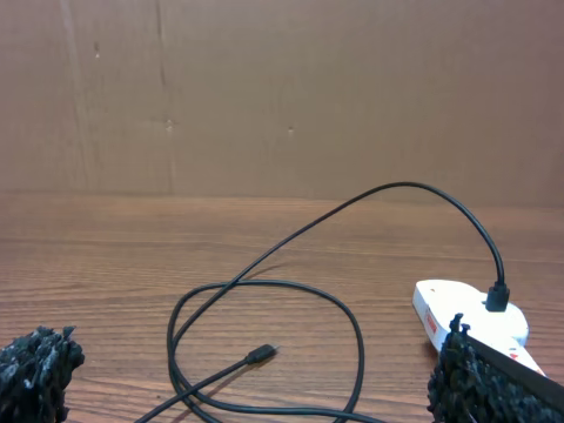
Would the centre of the photo get closer to the white adapter @ (445, 299) if the white adapter @ (445, 299) were nudged slightly rightward? Return JSON.
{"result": "no"}
With 12 o'clock as straight ahead, which is closer to the direction of the white adapter @ (445, 299) for a viewer in front of the camera looking back at it: 3 o'clock or 9 o'clock? Return JSON.
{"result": "9 o'clock"}
